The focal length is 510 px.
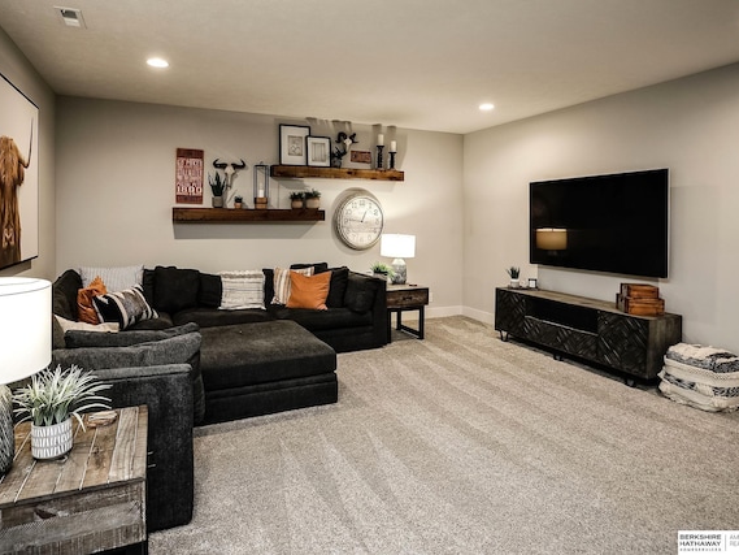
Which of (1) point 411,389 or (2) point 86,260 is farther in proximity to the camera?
(2) point 86,260

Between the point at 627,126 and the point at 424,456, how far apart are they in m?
3.67

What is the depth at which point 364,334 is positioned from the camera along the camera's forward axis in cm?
527

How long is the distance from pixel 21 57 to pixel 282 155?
270cm

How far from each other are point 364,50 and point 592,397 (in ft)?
10.2

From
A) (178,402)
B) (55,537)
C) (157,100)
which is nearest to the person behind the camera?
(55,537)

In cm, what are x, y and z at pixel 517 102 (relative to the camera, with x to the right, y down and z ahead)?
(147, -174, 509)

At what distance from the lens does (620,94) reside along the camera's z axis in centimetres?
481

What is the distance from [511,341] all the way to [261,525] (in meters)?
4.06

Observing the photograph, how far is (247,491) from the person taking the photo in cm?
253

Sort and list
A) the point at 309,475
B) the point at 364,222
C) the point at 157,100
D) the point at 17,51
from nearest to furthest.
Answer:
the point at 309,475 → the point at 17,51 → the point at 157,100 → the point at 364,222

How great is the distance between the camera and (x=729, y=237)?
158 inches

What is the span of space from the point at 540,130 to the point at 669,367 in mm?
2934

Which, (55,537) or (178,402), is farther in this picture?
(178,402)

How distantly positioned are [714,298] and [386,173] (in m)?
3.64

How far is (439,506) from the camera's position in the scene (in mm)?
2422

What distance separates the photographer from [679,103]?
432 centimetres

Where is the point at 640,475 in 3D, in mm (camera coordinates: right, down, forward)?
(1449, 1056, 2761)

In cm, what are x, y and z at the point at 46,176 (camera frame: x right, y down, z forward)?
(-286, -89, 442)

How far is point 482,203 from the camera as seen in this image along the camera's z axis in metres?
6.72

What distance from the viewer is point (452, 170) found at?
698 cm

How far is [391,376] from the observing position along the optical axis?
4444mm

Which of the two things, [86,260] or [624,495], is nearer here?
[624,495]
